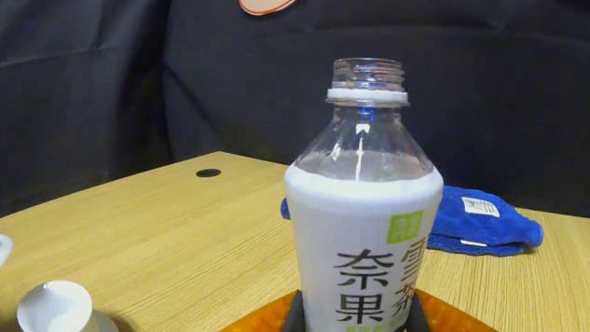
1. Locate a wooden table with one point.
(191,236)
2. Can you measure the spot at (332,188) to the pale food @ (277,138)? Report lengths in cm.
No pale food in view.
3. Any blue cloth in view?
Yes.
